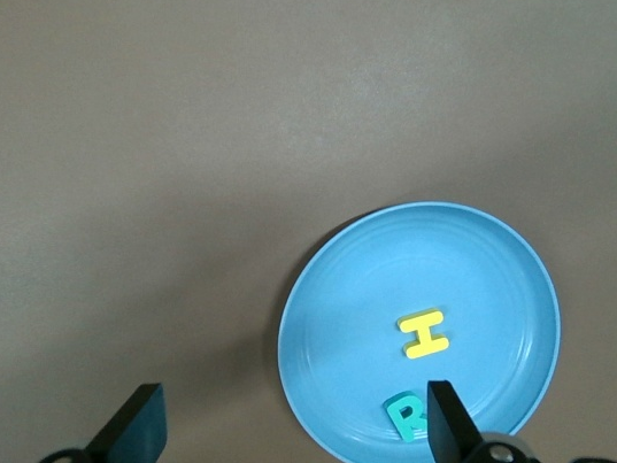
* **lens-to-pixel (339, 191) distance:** 30.6 centimeters.
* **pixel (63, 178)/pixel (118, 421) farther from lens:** Pixel (63, 178).
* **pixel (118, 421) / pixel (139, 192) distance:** 19.7 centimeters.
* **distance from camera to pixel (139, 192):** 29.7 centimeters.
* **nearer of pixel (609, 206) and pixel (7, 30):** Pixel (7, 30).
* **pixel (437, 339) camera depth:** 31.4 centimeters.
